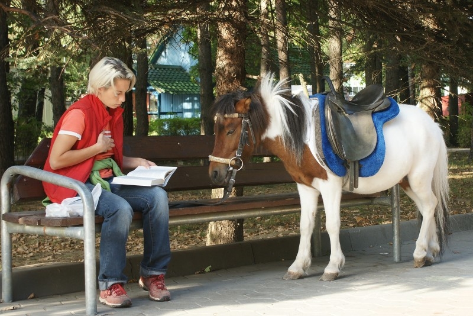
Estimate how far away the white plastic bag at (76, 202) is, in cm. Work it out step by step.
Opposite edges: (45, 216), (101, 192)
True size ≈ 42.7 cm
Size in the image = √((101 − 45)² + (216 − 192)²) = 61 px
Focal length ≈ 610 px
Depth = focal length × true size ÷ size in the image = 610 × 42.7 ÷ 61 = 427.0 cm
